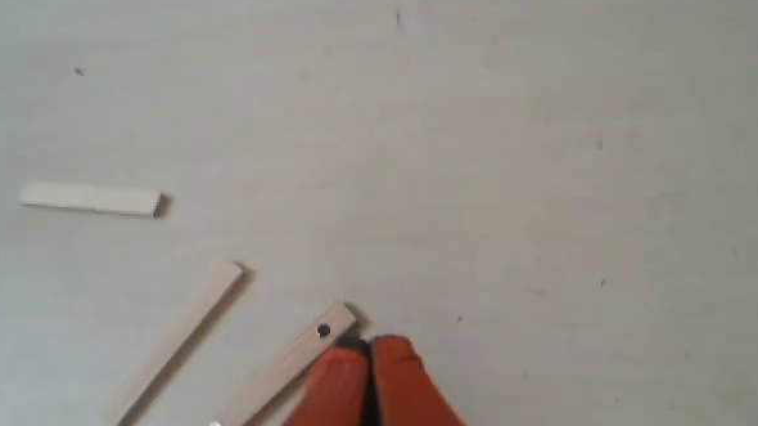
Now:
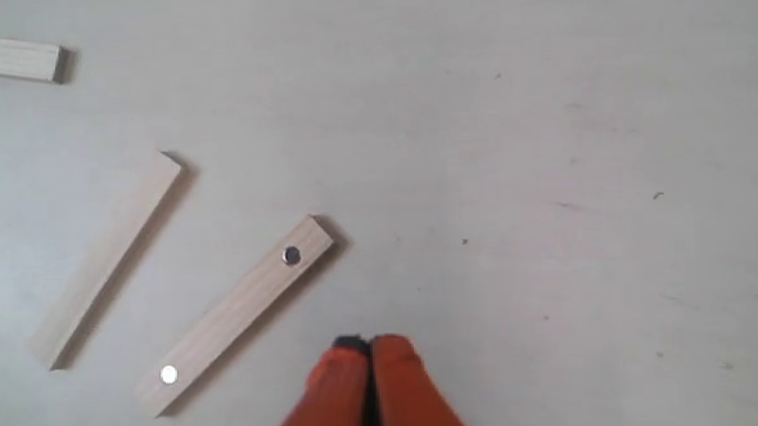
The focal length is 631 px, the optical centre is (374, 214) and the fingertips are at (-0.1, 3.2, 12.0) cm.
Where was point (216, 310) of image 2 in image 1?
[259, 375]
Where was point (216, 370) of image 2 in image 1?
out of view
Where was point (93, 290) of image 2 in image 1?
[161, 362]
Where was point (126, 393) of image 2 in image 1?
out of view
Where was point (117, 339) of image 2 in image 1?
[175, 402]
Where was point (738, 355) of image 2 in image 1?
[679, 397]
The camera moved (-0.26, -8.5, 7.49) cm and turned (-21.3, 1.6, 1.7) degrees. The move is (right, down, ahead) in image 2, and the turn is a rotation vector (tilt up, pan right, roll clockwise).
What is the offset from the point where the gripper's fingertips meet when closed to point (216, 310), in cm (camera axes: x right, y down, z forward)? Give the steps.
Same point in image 1: (259, 375)
Lens distortion: small
Without the rotation = (259, 375) rotated by (21.3, -1.6, -1.7) degrees = (245, 140)
Disparity in y = 140 - 310 = -170 px
Pixels from centre = 140 - 214 = -74 px
Depth = (focal length · move down - pixels from centre · move ahead) / disparity = (631 · (-8.5) - (-74) · 7.49) / (-170) = (-5363.5 - (-554.26)) / (-170) = -4809.24 / (-170) = 28.3 cm
Right of the camera = (x - centre x) · depth / focal length = (216 - 374) · 28.3 / 631 = -7.1 cm
Down from the camera = (y - centre y) · depth / focal length = (310 - 214) · 28.3 / 631 = 4.3 cm
Offset = (right, down, depth) - fingertips = (-7.1, 4.3, 28.3) - (-0.1, 3.2, 12.0) = (-7.0, 1.1, 16.3) cm
Would the fingertips close on that exact spot? no
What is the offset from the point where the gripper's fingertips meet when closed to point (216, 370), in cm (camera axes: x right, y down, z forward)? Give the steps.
Same point in image 1: out of view, so can't triangulate
Estimated depth ≈ 28.3 cm
Right of the camera = (x - centre x) · depth / focal length = (216 - 374) · 28.3 / 631 = -7.1 cm
Down from the camera = (y - centre y) · depth / focal length = (370 - 214) · 28.3 / 631 = 7.0 cm
Offset = (right, down, depth) - fingertips = (-7.1, 7.0, 28.3) - (-0.1, 3.2, 12.0) = (-7.0, 3.8, 16.3) cm
Would the fingertips close on that exact spot? no
